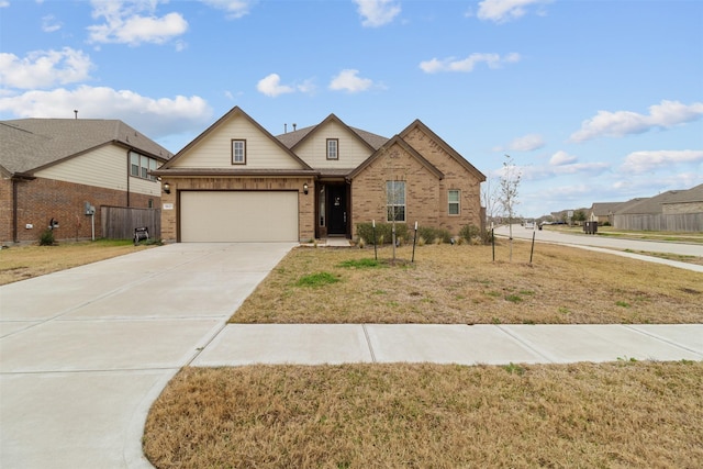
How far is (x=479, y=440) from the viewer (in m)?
2.36

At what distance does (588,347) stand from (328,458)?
3502mm

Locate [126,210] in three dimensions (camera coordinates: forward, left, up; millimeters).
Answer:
(20891, 13636, 1467)

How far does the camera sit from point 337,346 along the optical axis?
13.2ft

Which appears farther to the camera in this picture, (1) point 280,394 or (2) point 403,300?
(2) point 403,300

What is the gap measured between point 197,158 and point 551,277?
15389 mm

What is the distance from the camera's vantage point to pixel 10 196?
49.7 feet

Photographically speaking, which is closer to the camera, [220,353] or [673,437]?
[673,437]

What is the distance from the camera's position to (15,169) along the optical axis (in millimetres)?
15336

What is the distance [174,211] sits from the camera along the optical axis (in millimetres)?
15852

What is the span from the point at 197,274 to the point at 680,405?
859 cm

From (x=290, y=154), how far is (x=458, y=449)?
15.5 m

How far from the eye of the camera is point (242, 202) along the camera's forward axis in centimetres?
1619

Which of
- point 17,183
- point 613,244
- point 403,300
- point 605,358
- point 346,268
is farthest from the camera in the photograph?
point 613,244

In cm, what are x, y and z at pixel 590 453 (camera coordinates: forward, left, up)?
(227, -158, -144)

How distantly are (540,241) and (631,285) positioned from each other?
17801 mm

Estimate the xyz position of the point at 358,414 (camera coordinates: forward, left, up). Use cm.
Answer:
(267, -6, -140)

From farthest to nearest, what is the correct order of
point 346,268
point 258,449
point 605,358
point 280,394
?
point 346,268
point 605,358
point 280,394
point 258,449

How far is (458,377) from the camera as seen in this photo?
10.7 ft

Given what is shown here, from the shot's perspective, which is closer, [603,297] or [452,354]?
[452,354]

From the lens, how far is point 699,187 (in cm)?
4225

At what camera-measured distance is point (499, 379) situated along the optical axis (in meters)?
3.24

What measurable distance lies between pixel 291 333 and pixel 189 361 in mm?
1263
